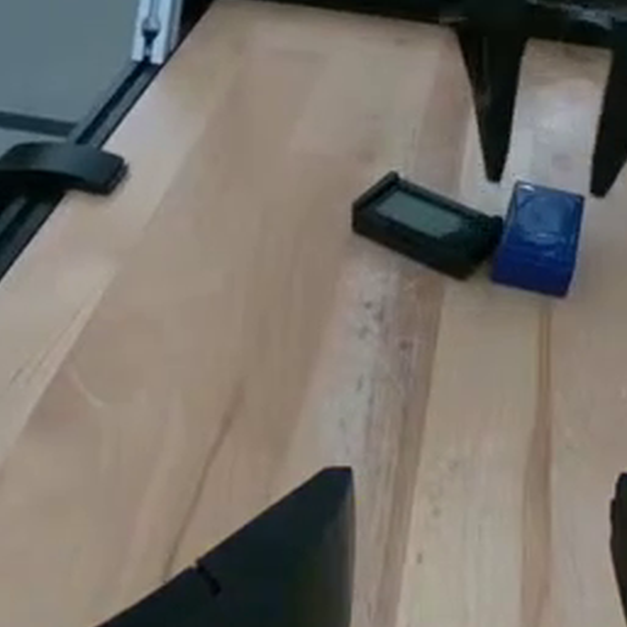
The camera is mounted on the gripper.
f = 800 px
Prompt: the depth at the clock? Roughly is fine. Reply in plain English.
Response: That's 362 millimeters.

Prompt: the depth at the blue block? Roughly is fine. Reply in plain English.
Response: That's 350 millimeters.

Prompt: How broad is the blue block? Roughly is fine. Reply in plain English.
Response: It's about 33 millimeters across.

